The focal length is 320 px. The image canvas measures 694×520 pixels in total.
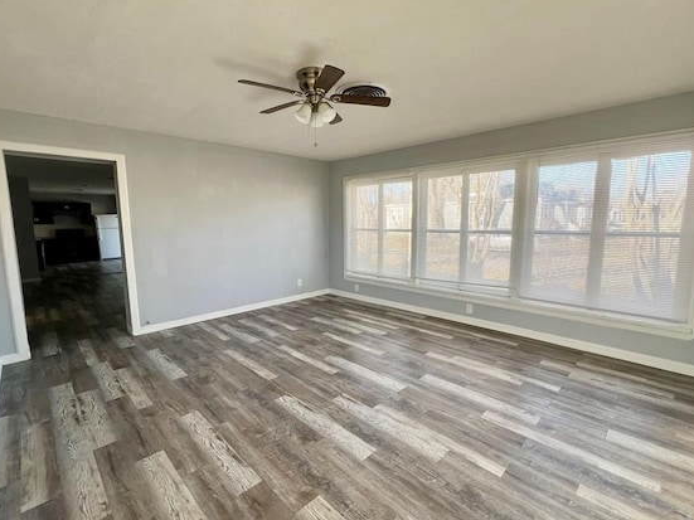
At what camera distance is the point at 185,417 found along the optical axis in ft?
7.62

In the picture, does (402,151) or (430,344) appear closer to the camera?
(430,344)

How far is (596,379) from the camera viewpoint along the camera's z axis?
2797 mm

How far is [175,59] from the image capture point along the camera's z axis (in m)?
2.14

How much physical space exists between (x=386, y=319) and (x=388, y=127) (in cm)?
258

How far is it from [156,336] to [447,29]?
14.1 ft

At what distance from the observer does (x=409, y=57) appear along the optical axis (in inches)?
83.4

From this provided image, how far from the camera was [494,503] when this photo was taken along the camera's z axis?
1.61 m

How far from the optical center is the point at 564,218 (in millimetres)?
3415

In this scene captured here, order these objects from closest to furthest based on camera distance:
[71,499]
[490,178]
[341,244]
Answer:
[71,499] → [490,178] → [341,244]

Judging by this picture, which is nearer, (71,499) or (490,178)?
(71,499)

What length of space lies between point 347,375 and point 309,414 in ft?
2.11

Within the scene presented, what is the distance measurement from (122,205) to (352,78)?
3143 millimetres

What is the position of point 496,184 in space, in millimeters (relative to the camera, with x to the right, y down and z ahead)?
(1876, -947, 3923)

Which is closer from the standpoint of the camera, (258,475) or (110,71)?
(258,475)

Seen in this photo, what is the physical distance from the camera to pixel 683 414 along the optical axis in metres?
2.30

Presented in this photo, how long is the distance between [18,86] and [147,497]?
320 cm

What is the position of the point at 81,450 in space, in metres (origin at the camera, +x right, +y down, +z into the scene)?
(-1.67, 1.20, 2.00)

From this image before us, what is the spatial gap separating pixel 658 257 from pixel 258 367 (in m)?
3.93

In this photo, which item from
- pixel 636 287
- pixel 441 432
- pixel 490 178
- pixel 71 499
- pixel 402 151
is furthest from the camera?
pixel 402 151

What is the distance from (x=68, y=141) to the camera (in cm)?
343

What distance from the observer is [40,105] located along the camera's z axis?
2960mm

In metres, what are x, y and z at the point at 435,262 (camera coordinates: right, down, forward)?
(1.30, 0.03, 4.64)
